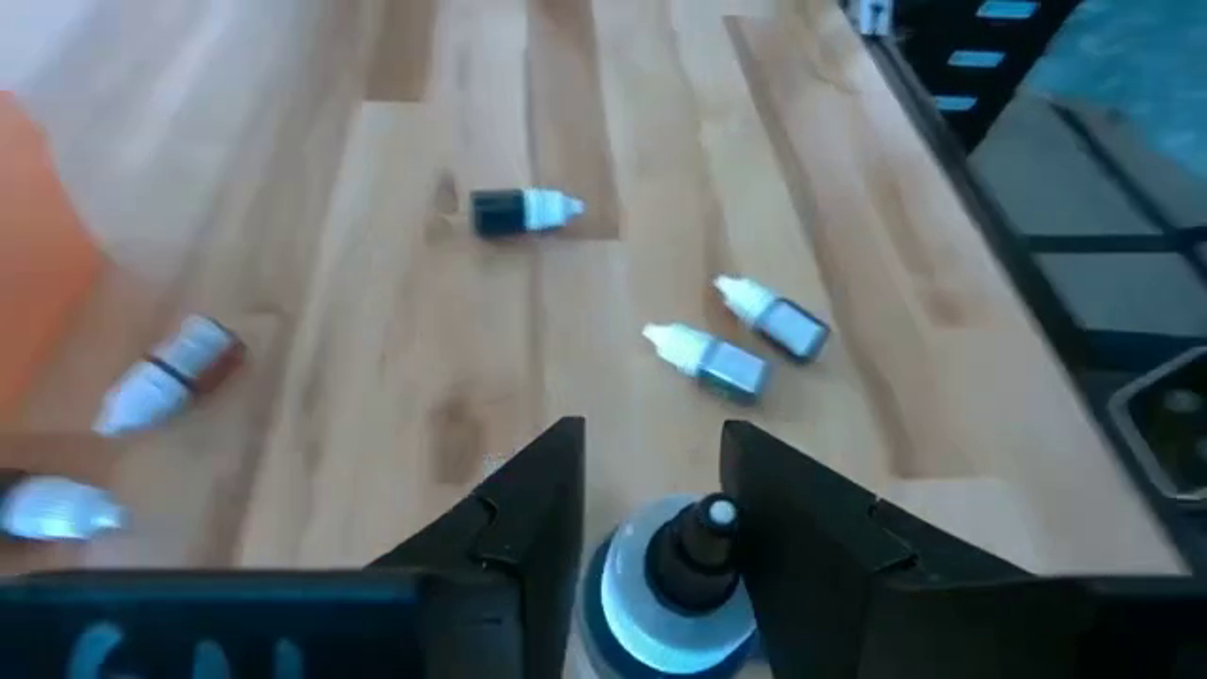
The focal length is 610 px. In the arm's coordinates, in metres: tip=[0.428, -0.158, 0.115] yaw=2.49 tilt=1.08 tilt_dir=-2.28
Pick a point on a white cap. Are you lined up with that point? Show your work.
White cap: at (681, 342)
Where the gripper would land, going straight down: (607, 630)
Offset right in the image ~ 0.028 m
Offset up in the image ~ 0.105 m
Image right, in the arm's axes = (cos(yaw), sin(yaw)) = (cos(2.49), sin(2.49)) = (-0.795, 0.606)
Image up, in the arm's axes = (-sin(yaw), cos(yaw)) = (-0.606, -0.795)
Move = offset right * image right + offset up * image up = 0.028 * (-0.795, 0.606) + 0.105 * (-0.606, -0.795) = (-0.086, -0.067) m
Target = tip + move = (0.428, -0.158) + (-0.086, -0.067) = (0.342, -0.225) m
Length of the move = sqrt((-0.086)**2 + (-0.067)**2) = 0.109 m
Lined up (within 0.02 m)? 0.109 >= 0.02, so no
